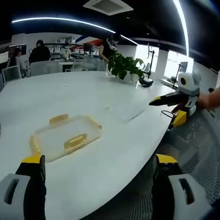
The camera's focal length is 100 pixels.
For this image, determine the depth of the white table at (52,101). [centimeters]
37.8cm
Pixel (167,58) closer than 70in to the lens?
No
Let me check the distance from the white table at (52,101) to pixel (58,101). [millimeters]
35mm
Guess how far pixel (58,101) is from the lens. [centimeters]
38.0cm
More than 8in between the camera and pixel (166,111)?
Yes
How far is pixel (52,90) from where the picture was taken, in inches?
18.9in
